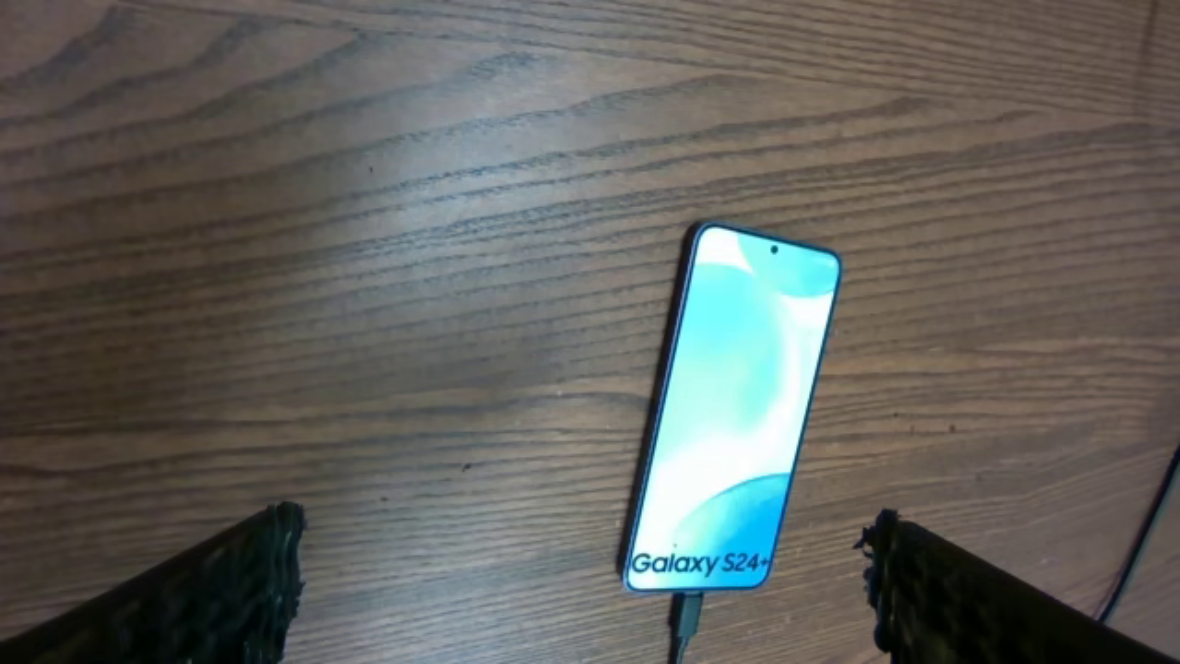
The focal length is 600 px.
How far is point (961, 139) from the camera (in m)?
0.283
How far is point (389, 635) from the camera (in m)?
0.227
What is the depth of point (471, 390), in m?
0.221
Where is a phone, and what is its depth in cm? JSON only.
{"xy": [760, 279], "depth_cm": 24.6}
